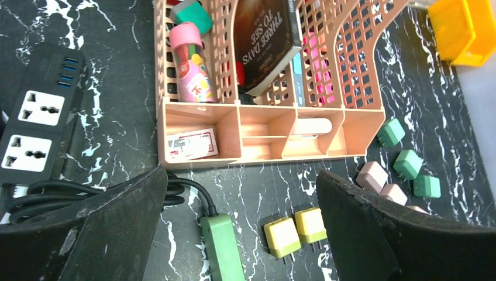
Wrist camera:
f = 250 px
Horizontal direction for moving the peach file organiser seen at (255, 120) to the black power strip seen at (37, 134)? (left/right)
left

relative to the green power strip seen at (217, 230), is the black power strip seen at (37, 134) left or right in the picture?
left

The black power strip seen at (37, 134) won't move. To reach it, does the green power strip seen at (217, 230) go up or down in the image?
up

